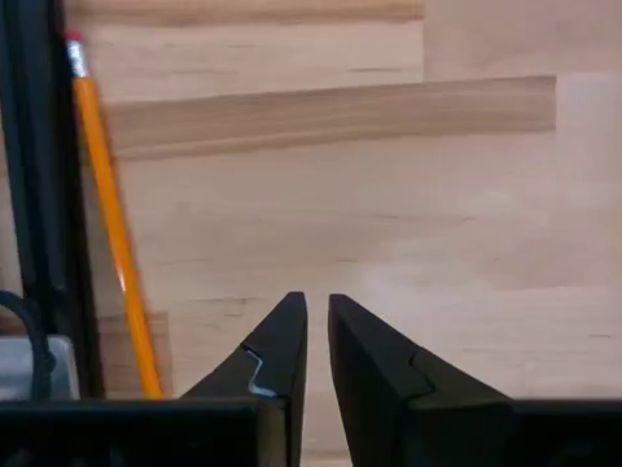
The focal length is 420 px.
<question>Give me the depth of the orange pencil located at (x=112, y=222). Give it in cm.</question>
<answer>17.9</answer>
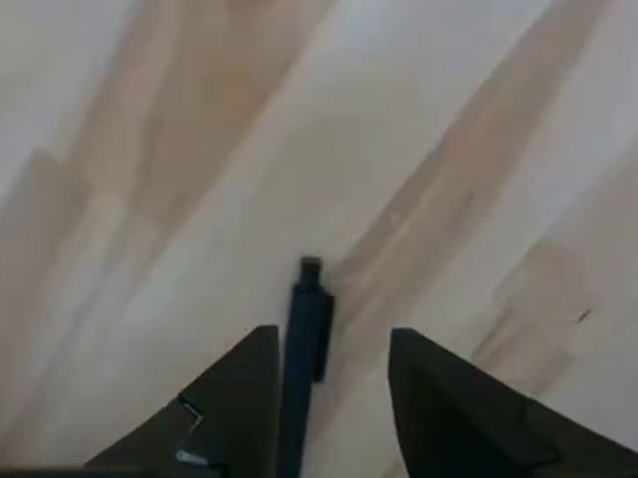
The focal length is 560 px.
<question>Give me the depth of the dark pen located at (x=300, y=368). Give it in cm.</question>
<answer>13.8</answer>
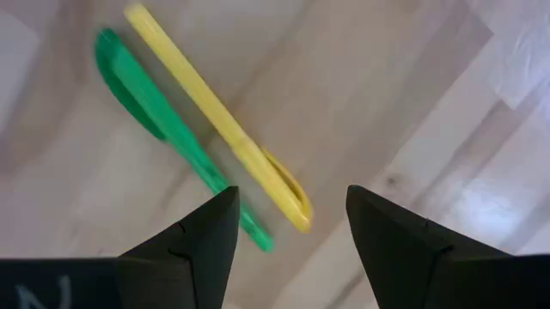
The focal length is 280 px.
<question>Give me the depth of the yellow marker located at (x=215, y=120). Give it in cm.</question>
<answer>15.1</answer>
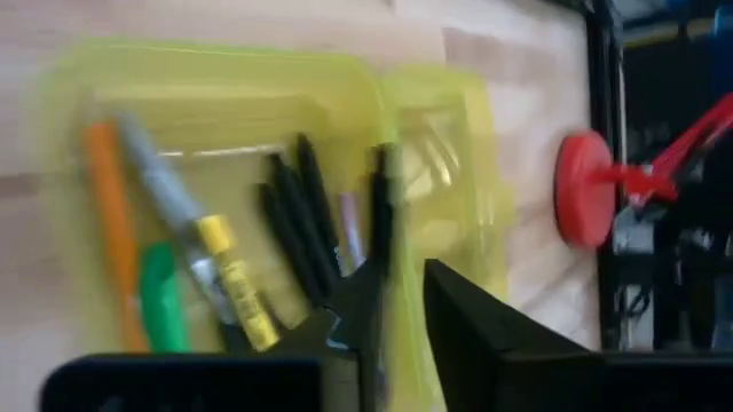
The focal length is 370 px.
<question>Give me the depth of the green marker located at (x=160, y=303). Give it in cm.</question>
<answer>14.4</answer>
